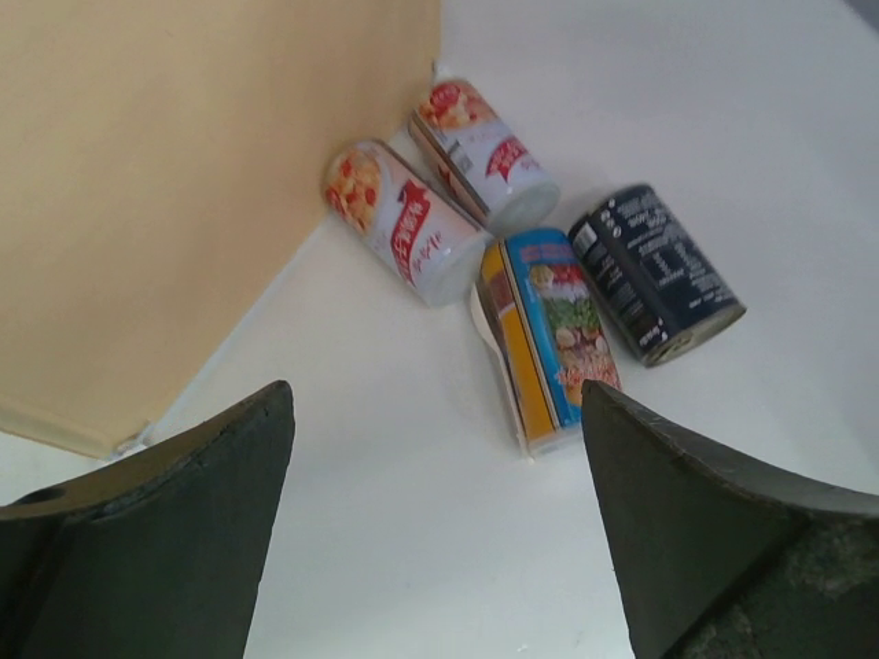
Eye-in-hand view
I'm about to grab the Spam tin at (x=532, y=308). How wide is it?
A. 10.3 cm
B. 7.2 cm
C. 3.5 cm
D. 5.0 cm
B.
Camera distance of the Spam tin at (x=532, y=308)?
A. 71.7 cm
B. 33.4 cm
B.
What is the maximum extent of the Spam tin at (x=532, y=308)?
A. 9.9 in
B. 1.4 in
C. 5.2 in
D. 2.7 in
C.
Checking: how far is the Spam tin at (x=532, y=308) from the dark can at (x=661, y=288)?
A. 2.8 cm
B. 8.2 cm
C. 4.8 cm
B.
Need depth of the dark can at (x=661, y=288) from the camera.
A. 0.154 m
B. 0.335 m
B.
